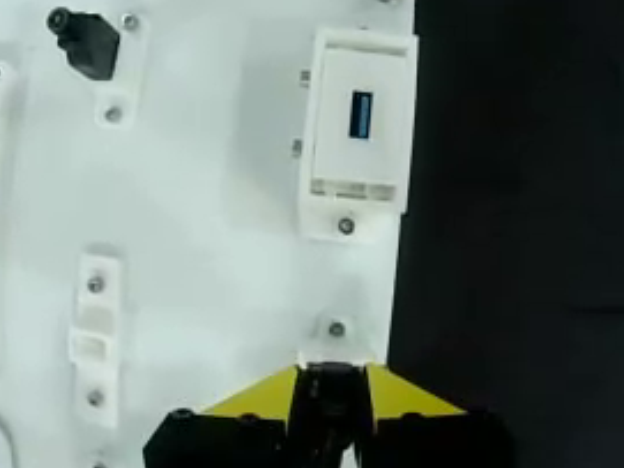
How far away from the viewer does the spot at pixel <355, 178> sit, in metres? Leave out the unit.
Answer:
0.127
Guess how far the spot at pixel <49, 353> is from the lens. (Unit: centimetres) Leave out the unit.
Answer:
15.0
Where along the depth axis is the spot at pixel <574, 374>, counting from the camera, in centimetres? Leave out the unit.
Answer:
15.3
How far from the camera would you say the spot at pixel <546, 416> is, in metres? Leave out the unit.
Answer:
0.154
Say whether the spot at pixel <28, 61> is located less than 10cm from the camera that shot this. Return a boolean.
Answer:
false
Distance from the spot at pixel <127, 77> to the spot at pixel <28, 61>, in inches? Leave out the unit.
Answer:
1.7
